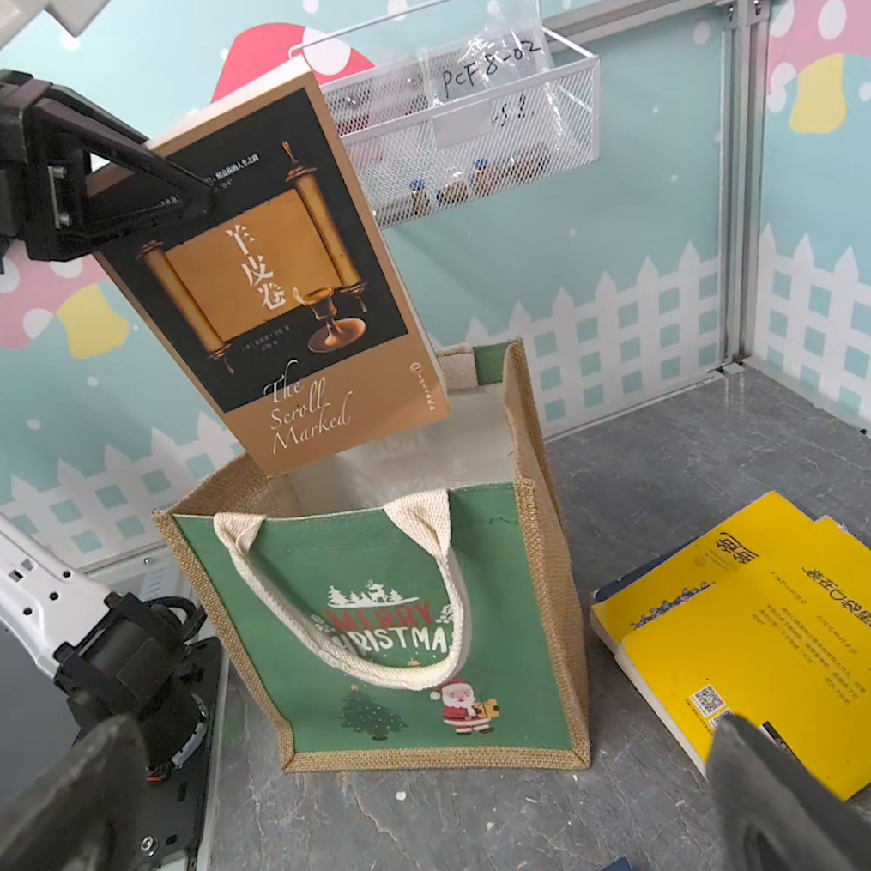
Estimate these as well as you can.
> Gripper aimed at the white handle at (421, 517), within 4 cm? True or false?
False.
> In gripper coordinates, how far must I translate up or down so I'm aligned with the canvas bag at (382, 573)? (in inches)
Down: 5.5 in.
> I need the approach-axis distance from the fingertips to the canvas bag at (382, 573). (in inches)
8.6 in.
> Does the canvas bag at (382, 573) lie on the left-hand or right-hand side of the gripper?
Left.
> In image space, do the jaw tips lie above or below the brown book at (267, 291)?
Below.
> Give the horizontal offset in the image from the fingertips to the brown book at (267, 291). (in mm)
Left: 96 mm.
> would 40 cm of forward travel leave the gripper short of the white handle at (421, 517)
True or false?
False.
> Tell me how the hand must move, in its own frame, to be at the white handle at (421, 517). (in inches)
Left: 0.2 in, then down: 3.6 in, then forward: 8.0 in.
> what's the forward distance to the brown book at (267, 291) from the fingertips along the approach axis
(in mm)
270 mm.
